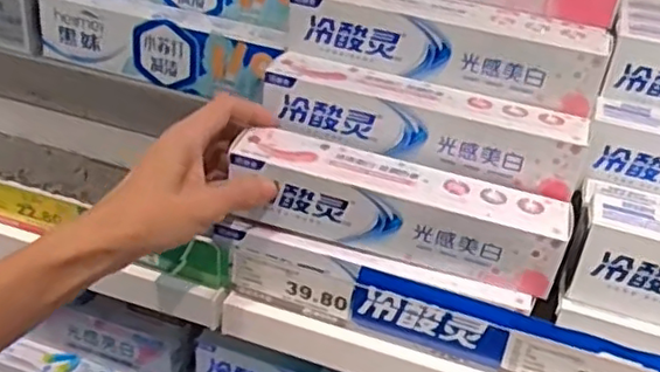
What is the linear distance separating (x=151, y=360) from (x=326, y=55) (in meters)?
0.33

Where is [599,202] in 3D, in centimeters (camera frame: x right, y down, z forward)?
(17.2, 1.1, 44.2)

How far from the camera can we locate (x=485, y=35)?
1.552ft

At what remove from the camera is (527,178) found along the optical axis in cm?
46.6

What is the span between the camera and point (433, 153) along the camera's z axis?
18.96 inches

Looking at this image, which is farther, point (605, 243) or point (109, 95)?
point (109, 95)

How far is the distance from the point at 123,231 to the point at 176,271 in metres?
0.11

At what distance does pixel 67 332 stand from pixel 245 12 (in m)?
0.34

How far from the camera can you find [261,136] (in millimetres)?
489

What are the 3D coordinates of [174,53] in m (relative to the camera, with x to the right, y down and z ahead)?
(-0.126, -0.108, 0.575)

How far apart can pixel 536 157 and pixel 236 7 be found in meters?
0.28

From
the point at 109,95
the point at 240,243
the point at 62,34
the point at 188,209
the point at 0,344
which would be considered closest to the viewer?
the point at 0,344

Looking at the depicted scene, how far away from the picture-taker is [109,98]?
68.6cm

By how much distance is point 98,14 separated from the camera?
580mm

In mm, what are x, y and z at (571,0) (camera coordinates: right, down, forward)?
(180, -138, 519)

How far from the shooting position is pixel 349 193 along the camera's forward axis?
46.1cm

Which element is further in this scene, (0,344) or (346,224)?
(346,224)

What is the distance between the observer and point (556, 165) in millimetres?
455

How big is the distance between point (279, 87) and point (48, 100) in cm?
28.5

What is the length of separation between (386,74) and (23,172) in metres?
0.33

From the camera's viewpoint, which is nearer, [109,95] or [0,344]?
[0,344]

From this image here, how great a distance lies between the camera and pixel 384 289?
477mm

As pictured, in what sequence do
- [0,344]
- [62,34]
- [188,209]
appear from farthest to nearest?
1. [62,34]
2. [188,209]
3. [0,344]
